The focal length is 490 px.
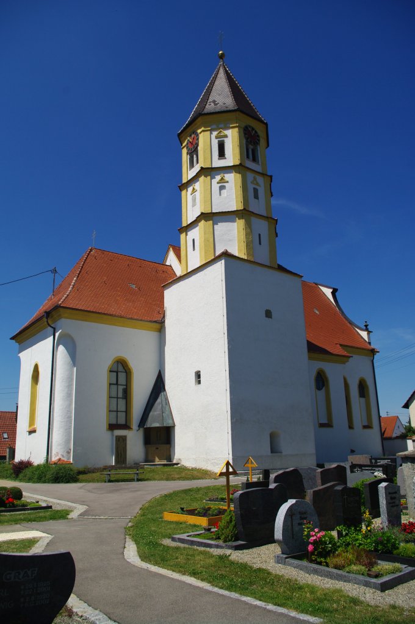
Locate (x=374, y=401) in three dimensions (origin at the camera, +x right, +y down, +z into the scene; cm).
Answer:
(1175, 634, 3431)

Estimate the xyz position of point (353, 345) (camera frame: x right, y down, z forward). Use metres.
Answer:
(10.17, 2.37, 34.06)

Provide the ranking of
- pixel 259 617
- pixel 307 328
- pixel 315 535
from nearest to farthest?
pixel 259 617
pixel 315 535
pixel 307 328

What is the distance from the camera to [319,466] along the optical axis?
79.8ft

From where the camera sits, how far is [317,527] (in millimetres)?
8102

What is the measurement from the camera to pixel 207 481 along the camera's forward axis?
18.9 metres

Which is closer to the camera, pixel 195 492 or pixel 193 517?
pixel 193 517

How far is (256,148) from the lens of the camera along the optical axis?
27.8m

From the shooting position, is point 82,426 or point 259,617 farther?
point 82,426

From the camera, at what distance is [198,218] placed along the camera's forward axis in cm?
2562

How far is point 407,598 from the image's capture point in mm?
5891

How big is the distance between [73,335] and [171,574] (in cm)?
1906

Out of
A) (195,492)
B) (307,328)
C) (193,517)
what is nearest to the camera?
(193,517)

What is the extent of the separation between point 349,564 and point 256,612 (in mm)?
2079

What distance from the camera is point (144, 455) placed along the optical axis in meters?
25.8

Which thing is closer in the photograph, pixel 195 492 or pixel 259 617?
pixel 259 617

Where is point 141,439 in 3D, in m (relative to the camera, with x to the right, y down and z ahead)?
(-3.48, 6.76, 25.88)

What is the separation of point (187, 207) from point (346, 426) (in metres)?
16.6

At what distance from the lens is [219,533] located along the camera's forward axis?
8.73 m

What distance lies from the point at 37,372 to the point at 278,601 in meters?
24.1

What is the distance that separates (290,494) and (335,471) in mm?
2480

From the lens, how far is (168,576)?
6.64 m

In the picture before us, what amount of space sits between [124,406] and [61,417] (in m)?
3.43
